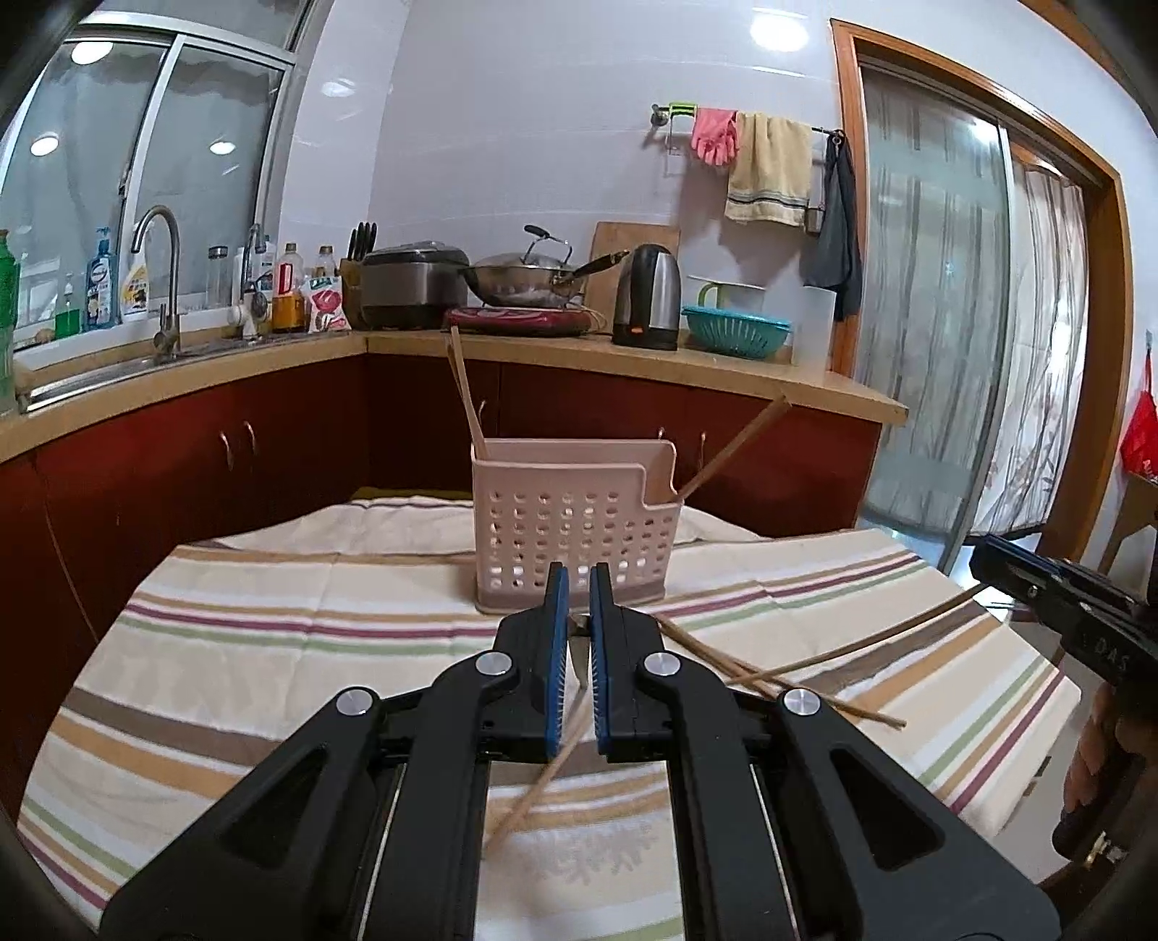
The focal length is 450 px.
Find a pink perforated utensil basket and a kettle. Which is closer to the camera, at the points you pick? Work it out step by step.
Pink perforated utensil basket: at (580, 504), depth ≈ 35.5 cm
Kettle: at (649, 276), depth ≈ 84.3 cm
Compare the depths: 35.5 < 84.3
Closer to the camera: pink perforated utensil basket
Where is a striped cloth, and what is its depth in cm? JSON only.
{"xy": [235, 641], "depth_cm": 27.7}
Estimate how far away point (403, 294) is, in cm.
99.7
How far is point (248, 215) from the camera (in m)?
1.02
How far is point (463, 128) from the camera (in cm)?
121.7
